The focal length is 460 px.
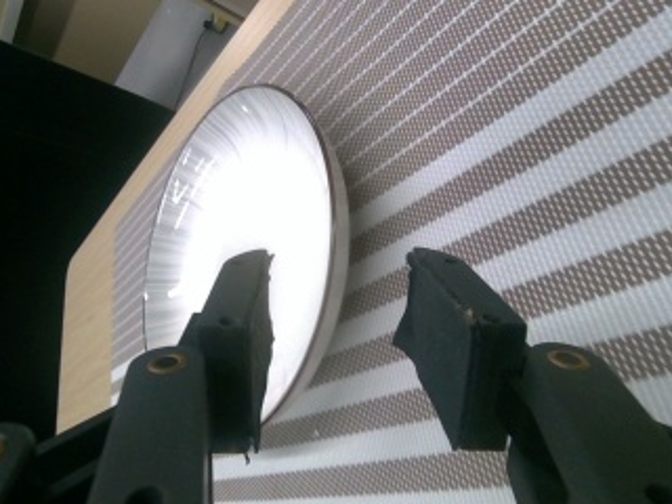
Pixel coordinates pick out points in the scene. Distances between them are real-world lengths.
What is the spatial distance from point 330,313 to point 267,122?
116mm

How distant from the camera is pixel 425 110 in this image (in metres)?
0.187

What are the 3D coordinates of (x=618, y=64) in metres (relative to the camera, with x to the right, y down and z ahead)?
(0.081, -0.055, 0.139)

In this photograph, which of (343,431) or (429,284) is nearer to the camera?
(429,284)

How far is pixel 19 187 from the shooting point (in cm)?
123.7

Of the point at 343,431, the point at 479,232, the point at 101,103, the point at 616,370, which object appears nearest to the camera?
the point at 616,370

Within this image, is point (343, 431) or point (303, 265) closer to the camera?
point (343, 431)

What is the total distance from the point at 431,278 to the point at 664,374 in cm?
7.5

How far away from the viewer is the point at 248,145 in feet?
0.831

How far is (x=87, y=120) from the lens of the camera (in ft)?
3.988

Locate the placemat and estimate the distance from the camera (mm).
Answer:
(534, 158), 152 mm

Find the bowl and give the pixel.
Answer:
(253, 190)

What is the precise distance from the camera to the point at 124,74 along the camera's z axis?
66.94 inches

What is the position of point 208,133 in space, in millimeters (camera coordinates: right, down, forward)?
(-76, -71, 267)

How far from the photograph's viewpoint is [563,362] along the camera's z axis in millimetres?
71

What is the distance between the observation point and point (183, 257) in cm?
28.7

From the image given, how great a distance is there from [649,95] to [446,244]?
0.236 ft

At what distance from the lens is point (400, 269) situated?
0.603ft

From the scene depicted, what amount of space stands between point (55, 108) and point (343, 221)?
1.305 meters
